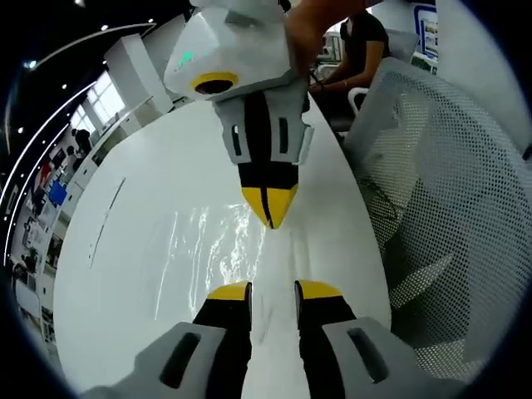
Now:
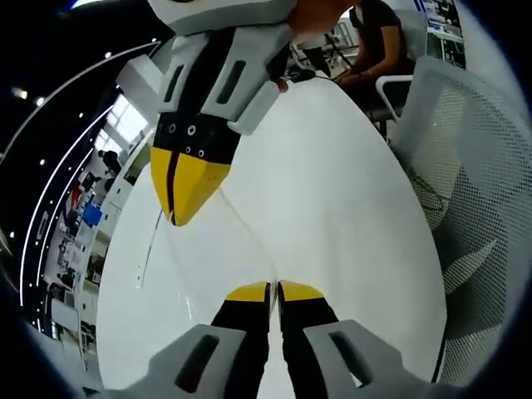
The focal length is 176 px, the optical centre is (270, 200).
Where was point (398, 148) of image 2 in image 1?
[348, 150]
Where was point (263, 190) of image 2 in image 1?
[206, 178]
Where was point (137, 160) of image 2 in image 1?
[107, 142]
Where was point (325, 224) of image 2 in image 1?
hidden
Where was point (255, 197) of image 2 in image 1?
[198, 184]
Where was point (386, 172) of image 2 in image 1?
[329, 171]
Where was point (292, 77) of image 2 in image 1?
hidden
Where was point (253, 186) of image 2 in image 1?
[199, 174]
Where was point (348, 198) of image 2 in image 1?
hidden
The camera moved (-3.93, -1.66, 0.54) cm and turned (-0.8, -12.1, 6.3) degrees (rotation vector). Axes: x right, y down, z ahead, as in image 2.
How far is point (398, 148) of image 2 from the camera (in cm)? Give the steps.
Same point in image 1: (348, 150)
Lens distortion: too large to triangulate
Estimated depth ≈ 22.5 cm
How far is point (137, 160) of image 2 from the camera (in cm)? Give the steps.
Same point in image 1: (107, 142)
Lens distortion: too large to triangulate
Estimated depth ≈ 230.0 cm
